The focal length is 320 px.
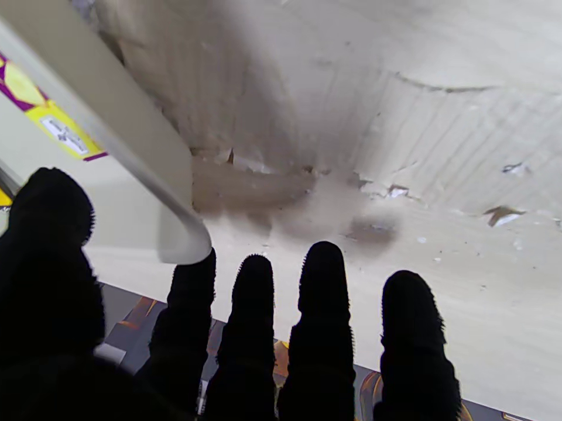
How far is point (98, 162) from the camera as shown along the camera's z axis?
0.156 metres

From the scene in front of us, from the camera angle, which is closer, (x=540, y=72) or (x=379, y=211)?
(x=540, y=72)

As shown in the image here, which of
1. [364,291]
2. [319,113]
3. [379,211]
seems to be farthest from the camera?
[364,291]

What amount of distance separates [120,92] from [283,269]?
0.546 feet

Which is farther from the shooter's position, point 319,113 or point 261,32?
point 319,113

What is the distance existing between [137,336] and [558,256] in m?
0.402

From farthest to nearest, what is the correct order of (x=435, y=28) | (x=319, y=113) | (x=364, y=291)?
(x=364, y=291)
(x=319, y=113)
(x=435, y=28)

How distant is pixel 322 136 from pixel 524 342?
23.3cm

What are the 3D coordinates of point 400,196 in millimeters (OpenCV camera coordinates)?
(48, -6, 141)

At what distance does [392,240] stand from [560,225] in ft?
0.199

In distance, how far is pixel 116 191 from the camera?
173 mm

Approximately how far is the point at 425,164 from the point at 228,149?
0.075 meters

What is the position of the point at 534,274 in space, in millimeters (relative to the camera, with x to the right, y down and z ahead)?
(119, 31, 170)

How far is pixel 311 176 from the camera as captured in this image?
140mm

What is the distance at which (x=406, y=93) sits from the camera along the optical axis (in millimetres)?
101

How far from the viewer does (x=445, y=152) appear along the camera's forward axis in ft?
0.386

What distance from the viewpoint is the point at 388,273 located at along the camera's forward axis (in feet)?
0.662

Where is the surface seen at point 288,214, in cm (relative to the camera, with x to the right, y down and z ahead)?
(0.3, 0.2, 16.9)

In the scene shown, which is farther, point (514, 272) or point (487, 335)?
point (487, 335)

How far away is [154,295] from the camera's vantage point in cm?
40.3

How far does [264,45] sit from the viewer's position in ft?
0.314

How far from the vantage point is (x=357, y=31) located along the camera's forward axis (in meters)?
0.089
